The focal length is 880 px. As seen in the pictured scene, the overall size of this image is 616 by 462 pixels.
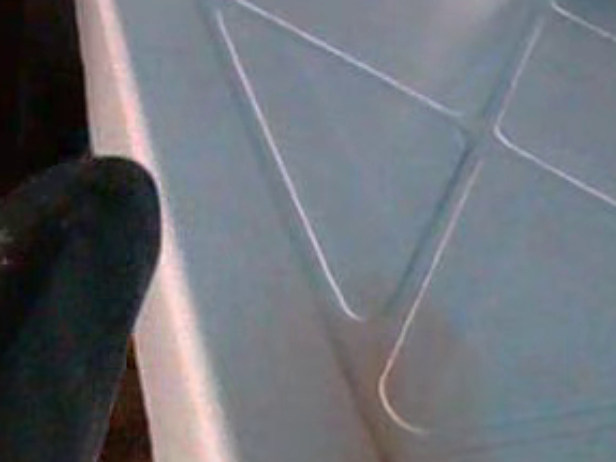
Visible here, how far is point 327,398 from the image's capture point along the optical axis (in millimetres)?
166

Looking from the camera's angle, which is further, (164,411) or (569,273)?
(569,273)

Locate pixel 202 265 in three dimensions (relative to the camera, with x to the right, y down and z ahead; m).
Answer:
(-0.021, 0.007, 0.185)

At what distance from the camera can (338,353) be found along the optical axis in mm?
175

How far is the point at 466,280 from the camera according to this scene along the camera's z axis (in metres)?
0.200

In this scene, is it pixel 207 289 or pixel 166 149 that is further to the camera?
pixel 166 149

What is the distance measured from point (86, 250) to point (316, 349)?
0.312 feet

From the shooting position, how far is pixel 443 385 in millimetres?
175

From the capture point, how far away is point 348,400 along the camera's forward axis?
0.547 feet

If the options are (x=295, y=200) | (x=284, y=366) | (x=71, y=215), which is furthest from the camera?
(x=295, y=200)

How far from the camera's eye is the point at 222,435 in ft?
0.513

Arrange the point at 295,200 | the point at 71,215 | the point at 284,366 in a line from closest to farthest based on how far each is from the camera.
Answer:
the point at 71,215 → the point at 284,366 → the point at 295,200

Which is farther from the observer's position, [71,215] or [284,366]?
[284,366]

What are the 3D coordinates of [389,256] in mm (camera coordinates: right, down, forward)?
(19, 6, 200)

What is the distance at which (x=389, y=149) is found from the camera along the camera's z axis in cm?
23.3

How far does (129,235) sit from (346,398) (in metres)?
0.081

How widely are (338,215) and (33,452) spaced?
0.453 feet

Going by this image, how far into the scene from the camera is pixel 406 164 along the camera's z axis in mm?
230

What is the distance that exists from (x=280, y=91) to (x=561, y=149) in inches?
3.40

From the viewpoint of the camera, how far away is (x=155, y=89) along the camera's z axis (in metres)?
0.228

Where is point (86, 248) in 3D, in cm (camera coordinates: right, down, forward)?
(-2.1, 0.1, 8.5)

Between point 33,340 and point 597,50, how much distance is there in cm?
28.6

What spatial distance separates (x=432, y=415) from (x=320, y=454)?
25 millimetres
